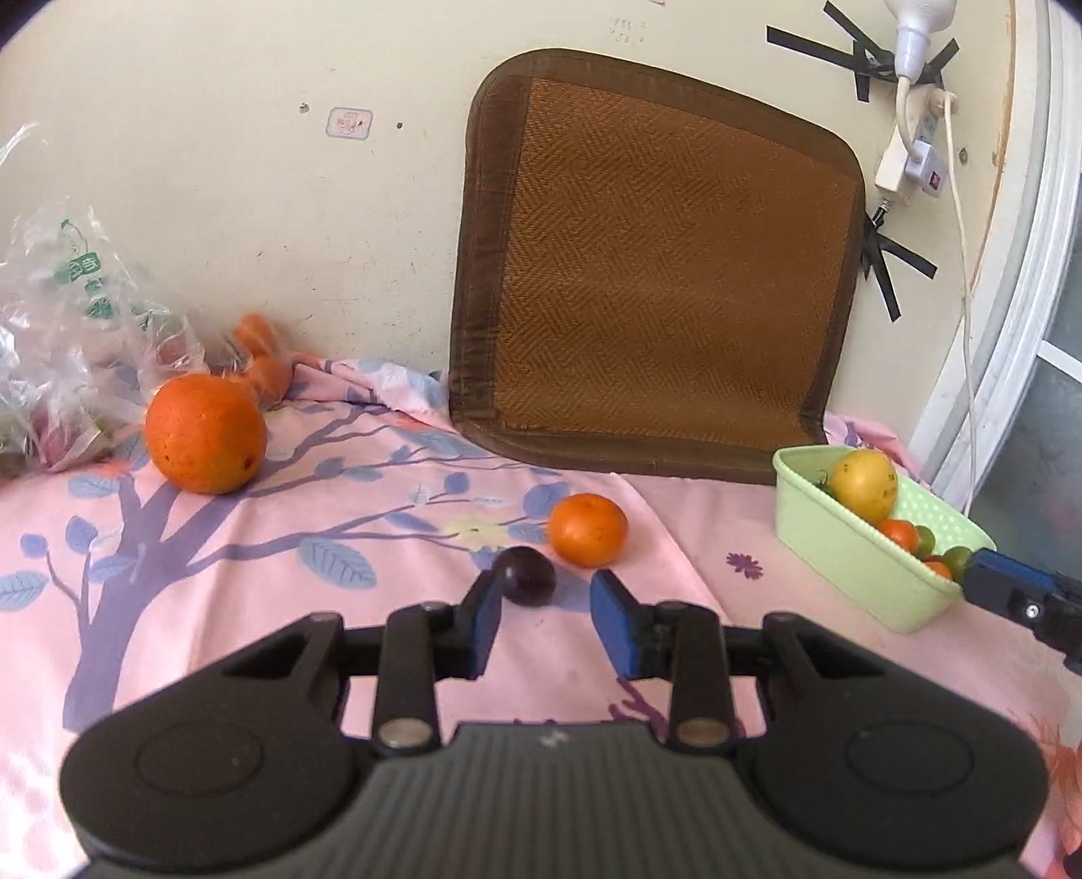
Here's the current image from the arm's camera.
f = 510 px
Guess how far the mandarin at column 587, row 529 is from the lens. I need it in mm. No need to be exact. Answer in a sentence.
The distance between the camera and the mandarin at column 587, row 529 comes out to 248 mm.
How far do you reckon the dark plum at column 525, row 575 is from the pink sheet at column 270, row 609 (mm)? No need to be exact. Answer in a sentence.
The dark plum at column 525, row 575 and the pink sheet at column 270, row 609 are 111 mm apart.
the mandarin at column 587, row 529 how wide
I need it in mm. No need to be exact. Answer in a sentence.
The estimated width of the mandarin at column 587, row 529 is 42 mm.
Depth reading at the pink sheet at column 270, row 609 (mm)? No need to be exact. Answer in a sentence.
In camera coordinates, the pink sheet at column 270, row 609 has a depth of 179 mm.
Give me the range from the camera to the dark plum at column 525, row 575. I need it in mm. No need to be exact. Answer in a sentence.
Looking through the camera, the dark plum at column 525, row 575 is about 213 mm away.
